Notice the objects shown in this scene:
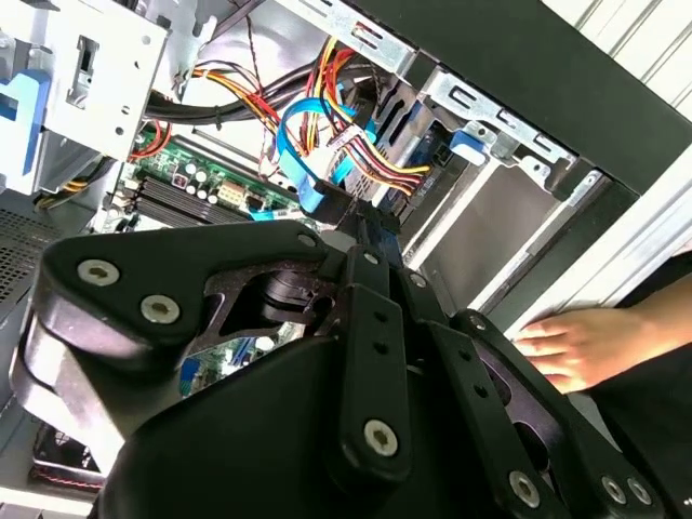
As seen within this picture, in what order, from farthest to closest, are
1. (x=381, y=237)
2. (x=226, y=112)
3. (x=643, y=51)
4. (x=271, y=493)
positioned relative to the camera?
(x=643, y=51) → (x=226, y=112) → (x=381, y=237) → (x=271, y=493)

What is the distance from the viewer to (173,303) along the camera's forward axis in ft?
0.238

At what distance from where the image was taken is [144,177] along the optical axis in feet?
1.135

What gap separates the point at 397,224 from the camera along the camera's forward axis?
16.1cm

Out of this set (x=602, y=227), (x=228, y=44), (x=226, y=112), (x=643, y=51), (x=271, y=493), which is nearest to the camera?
(x=271, y=493)

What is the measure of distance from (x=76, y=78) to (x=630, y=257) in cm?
50.5

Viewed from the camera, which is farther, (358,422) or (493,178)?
(493,178)

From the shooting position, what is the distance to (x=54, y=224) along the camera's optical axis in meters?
0.339

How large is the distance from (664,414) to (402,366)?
692 millimetres

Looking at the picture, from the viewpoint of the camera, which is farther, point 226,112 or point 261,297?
point 226,112

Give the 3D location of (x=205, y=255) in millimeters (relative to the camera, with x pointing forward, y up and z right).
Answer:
(88, 0, -28)

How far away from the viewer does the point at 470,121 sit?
19.6cm

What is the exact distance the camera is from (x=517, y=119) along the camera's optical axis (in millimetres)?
187

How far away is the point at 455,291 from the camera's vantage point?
304 mm

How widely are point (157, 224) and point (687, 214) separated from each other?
1.683 feet

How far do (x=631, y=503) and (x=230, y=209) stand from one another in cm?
33.9

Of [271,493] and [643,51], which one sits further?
[643,51]

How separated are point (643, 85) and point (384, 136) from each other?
13.1 cm

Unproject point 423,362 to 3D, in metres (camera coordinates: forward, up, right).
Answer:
(0.099, -0.024, 0.018)

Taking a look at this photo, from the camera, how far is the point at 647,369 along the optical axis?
1.954ft

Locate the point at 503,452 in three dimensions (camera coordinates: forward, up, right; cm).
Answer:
(7.1, -3.3, 2.7)

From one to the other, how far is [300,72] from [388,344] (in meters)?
0.228

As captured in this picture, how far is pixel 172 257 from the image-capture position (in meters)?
0.082
